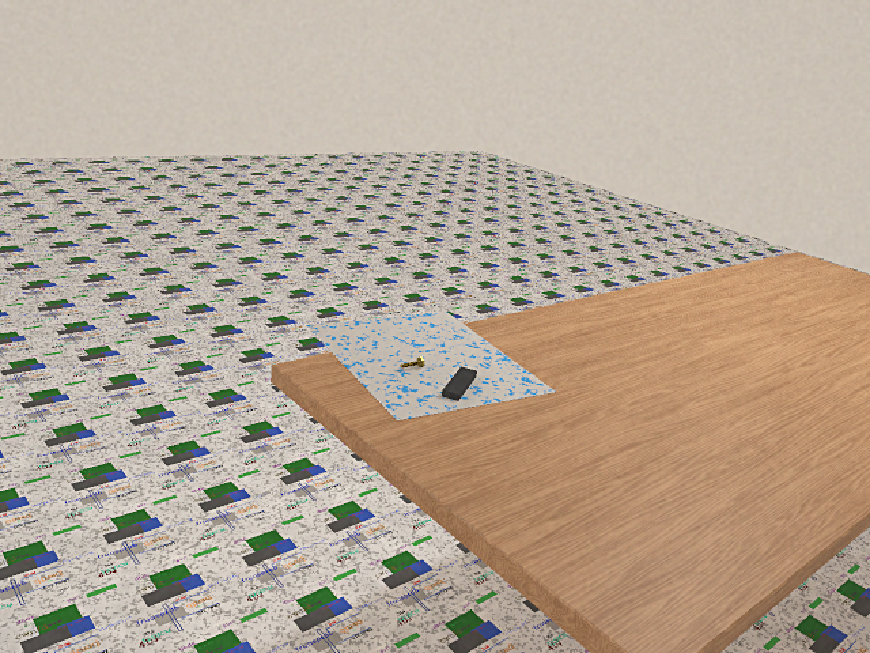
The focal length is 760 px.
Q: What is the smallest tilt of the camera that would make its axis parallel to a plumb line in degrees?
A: 67 deg
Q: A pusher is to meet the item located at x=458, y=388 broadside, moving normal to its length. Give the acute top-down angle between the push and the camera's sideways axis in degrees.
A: 16 deg
